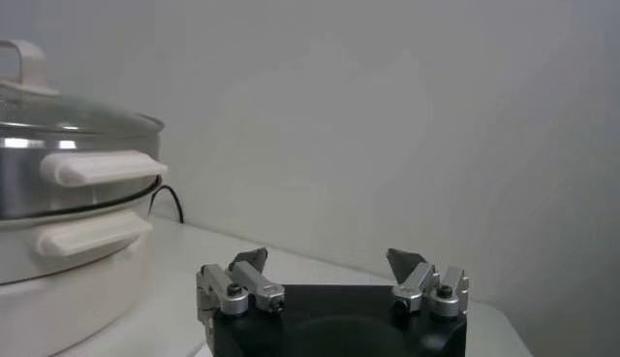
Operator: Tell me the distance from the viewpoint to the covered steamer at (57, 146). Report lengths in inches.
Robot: 9.8
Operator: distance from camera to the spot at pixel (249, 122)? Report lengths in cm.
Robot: 58.7
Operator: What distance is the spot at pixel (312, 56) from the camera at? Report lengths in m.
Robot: 0.540
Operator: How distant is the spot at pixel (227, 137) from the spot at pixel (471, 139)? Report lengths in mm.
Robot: 427
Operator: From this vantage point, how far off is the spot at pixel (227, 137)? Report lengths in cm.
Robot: 60.2
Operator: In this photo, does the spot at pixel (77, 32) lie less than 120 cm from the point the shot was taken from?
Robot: Yes.
